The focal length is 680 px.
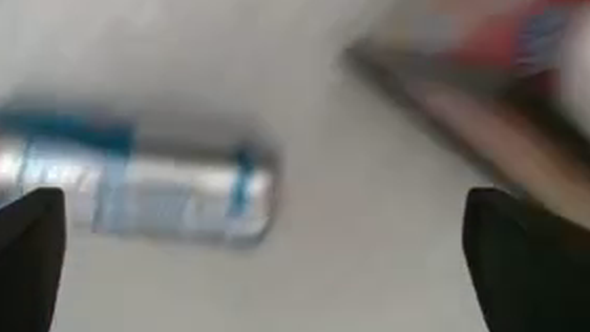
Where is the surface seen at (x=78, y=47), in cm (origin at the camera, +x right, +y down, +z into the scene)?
(-10.9, -5.9, 32.8)

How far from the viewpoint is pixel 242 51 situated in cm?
34.3

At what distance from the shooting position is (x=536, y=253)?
0.304ft

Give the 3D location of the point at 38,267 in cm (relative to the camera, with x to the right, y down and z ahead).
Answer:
(-3.5, 1.4, 9.1)

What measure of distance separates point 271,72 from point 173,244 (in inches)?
4.10

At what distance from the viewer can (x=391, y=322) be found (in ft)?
1.279

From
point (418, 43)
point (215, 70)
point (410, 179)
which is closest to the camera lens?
point (418, 43)

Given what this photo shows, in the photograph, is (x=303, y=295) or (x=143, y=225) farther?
(x=303, y=295)

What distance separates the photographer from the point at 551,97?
199 millimetres

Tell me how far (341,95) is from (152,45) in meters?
0.101

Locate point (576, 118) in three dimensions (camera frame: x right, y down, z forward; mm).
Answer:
(75, -13, 196)

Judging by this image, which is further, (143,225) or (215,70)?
(215,70)

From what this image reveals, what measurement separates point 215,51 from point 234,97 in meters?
0.026

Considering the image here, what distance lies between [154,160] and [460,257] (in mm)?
179

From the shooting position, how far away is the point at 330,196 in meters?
0.368

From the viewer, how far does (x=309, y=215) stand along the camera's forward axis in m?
0.369

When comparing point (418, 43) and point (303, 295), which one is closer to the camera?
point (418, 43)

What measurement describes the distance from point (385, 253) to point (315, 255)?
1.47 inches

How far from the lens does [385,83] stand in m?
0.358

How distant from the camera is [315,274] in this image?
37.6cm

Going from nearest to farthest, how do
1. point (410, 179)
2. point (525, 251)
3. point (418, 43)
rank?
point (525, 251) → point (418, 43) → point (410, 179)

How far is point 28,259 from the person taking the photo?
0.280 feet

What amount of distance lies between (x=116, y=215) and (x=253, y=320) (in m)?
0.112
